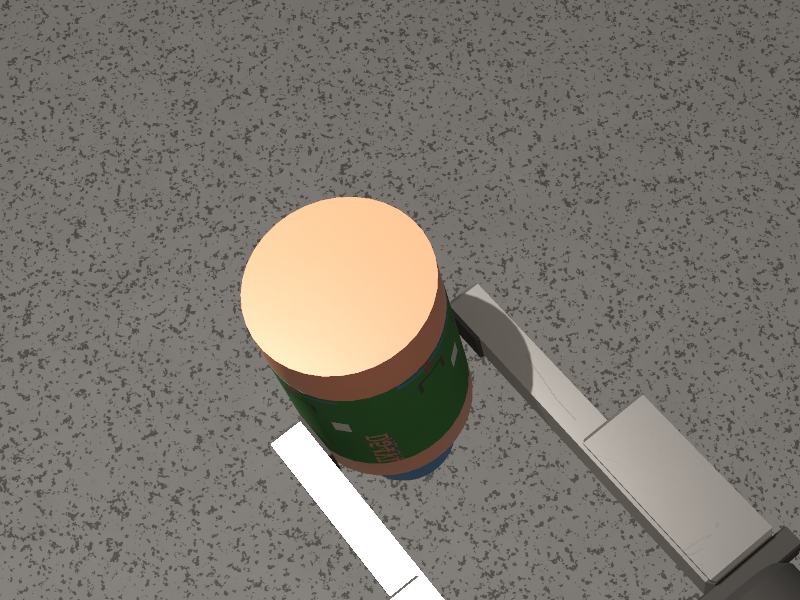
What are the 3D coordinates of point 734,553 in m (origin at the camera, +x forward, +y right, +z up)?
(0.329, 0.079, -0.060)

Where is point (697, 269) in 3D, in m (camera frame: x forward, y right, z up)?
(1.479, 0.317, 0.033)

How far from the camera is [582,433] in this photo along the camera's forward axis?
13.75 inches

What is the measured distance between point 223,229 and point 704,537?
1197 mm

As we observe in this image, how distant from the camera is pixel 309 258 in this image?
33.4cm

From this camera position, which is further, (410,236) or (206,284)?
(206,284)

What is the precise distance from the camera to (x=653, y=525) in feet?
1.10

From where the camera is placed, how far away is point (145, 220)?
58.89 inches

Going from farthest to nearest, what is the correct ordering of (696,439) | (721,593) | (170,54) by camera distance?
(170,54) → (696,439) → (721,593)

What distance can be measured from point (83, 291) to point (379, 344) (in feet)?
3.88

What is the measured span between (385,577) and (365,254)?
0.262ft

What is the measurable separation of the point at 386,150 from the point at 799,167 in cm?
45.8

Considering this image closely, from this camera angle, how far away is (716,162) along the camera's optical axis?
5.040 feet

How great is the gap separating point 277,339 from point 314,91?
49.99 inches

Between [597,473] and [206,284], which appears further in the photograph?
[206,284]

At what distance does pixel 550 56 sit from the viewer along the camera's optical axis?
5.232 feet

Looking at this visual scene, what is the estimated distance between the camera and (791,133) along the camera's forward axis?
1.55m

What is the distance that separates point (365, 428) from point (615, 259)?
1162 millimetres

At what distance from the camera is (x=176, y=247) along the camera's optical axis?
4.863ft

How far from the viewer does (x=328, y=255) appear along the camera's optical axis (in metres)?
0.33

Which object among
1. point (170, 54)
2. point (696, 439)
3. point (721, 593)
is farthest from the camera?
point (170, 54)

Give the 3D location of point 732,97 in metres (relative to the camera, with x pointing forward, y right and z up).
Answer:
(1.574, 0.377, 0.230)
